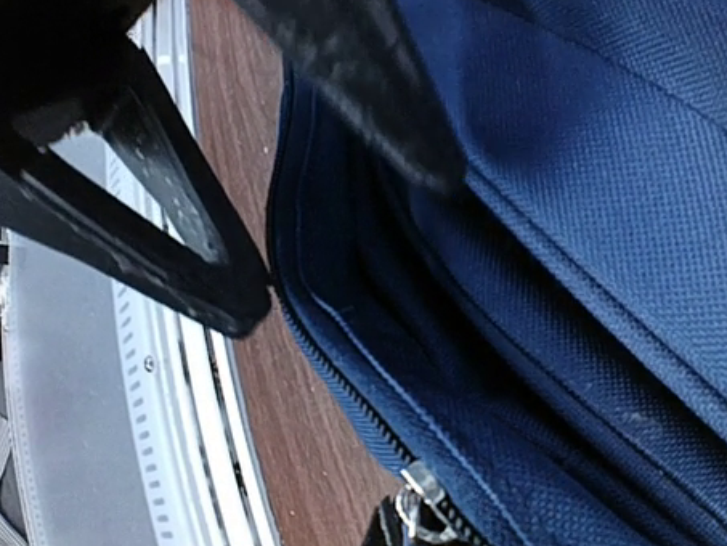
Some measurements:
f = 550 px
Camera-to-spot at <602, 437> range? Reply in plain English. From where the picture was taken, the spot at <602, 437> is about 8.0 cm away.
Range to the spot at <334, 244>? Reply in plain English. The depth of the spot at <334, 244> is 11.3 cm.
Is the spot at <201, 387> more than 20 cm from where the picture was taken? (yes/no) yes
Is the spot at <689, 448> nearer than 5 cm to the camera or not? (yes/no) no
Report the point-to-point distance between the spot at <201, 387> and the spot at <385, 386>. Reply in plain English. From the spot at <201, 387> to the spot at <385, 386> it is 23.1 cm.
